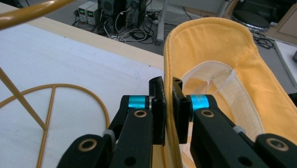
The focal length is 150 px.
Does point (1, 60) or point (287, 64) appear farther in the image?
point (287, 64)

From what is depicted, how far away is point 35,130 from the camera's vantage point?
192 millimetres

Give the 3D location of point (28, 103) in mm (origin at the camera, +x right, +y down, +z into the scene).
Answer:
(-120, 20, 151)

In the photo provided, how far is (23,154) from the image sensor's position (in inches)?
6.80

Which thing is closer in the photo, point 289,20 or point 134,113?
point 134,113

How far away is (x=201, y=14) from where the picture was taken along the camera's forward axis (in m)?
2.22

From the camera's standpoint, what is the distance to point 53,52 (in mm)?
294

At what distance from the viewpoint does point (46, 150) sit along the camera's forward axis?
17.9 cm

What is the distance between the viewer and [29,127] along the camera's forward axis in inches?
7.62

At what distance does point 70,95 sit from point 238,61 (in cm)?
25.5

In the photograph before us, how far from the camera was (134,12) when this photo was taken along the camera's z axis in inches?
61.30

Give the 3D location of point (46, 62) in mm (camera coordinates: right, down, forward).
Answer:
(-186, -38, 273)

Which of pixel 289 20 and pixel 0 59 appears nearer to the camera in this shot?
pixel 0 59

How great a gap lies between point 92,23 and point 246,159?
1779 mm

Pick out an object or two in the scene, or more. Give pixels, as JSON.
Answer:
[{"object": "yellow hat", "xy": [224, 52]}]

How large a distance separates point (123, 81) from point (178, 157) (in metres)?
0.21

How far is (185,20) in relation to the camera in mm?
2060

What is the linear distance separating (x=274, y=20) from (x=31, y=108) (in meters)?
2.82
